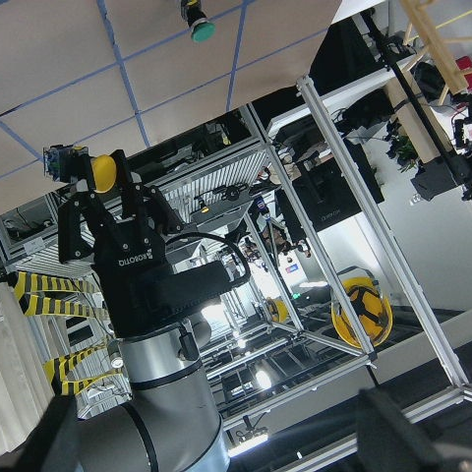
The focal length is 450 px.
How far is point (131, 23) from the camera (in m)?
0.70
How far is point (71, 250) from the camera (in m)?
0.41
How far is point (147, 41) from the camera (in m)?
0.77
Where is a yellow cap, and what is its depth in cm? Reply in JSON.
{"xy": [104, 167], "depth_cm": 45.3}
